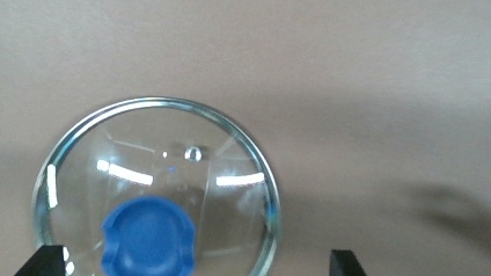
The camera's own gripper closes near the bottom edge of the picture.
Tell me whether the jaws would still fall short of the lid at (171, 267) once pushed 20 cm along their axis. no
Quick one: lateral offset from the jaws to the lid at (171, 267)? 0.020 m to the left
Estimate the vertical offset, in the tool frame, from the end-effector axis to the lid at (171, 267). 0.037 m down
